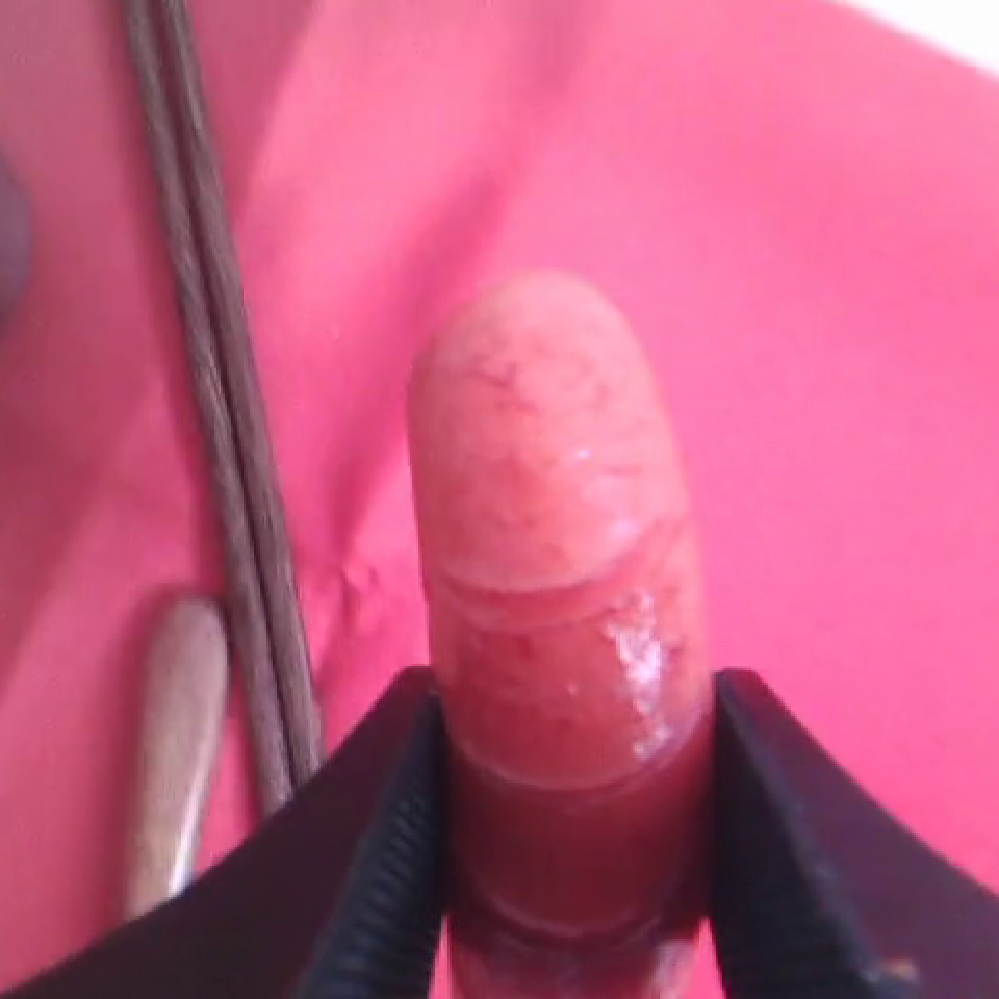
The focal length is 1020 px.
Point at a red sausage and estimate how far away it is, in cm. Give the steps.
Position in the image: (550, 494)
Edges: (431, 649), (702, 626)
Apparent size = sqrt((702 - 431)**2 + (649 - 626)**2) = 272 px
True size ~ 2.6 cm
Distance = focal length * true size / apparent size = 1020 * 2.6 / 272 = 9.8 cm
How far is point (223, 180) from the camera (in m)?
0.20
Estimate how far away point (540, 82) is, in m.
0.20
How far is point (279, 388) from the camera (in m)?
0.20
